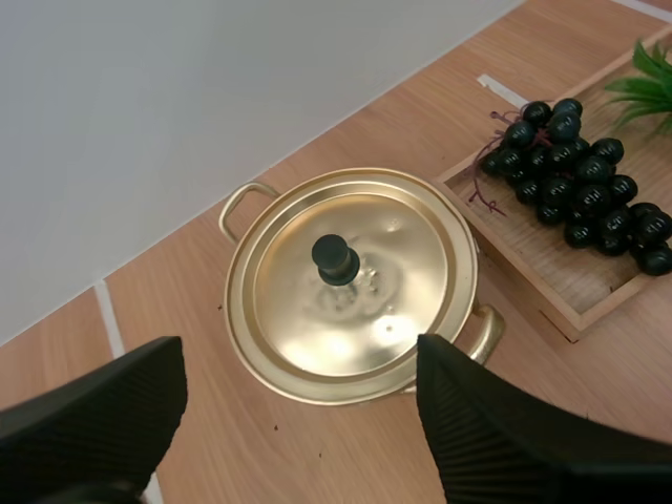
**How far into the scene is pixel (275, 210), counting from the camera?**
0.310 m.

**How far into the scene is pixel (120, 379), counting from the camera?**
0.084 m.

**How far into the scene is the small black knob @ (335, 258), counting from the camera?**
0.246 m.

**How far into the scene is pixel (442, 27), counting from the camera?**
0.427 m.

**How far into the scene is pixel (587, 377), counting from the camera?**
0.266 m.

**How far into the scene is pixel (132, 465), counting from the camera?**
0.088 m.

